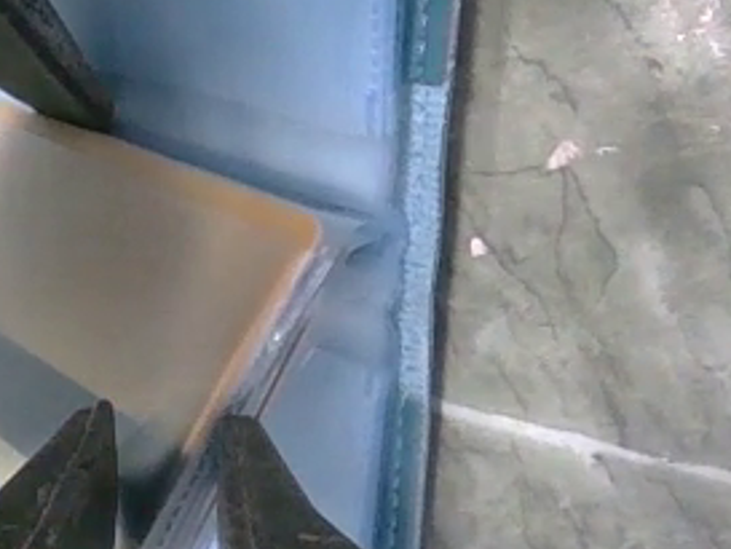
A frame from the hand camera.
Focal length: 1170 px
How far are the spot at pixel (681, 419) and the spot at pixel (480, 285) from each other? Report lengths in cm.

It's about 3.1 cm.

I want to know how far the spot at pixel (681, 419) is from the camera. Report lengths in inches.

5.7 in, roughly.

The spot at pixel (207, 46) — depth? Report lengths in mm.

Around 170 mm.

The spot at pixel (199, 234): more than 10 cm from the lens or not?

yep

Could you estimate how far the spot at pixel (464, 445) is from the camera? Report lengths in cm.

Maybe 16.5 cm.

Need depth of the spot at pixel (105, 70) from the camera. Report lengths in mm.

184 mm from the camera.

